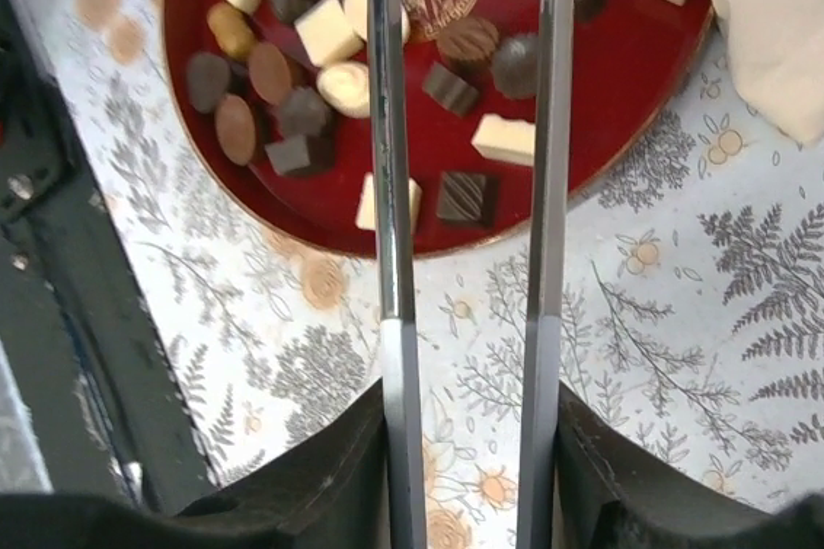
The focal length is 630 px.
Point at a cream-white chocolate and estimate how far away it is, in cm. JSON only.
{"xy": [342, 83], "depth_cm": 32.2}
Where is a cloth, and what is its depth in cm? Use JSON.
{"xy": [814, 10], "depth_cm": 23.3}
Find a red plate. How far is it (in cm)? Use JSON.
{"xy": [638, 44], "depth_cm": 28.2}
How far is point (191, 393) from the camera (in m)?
0.370
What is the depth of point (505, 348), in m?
0.308
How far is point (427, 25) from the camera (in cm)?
32.0
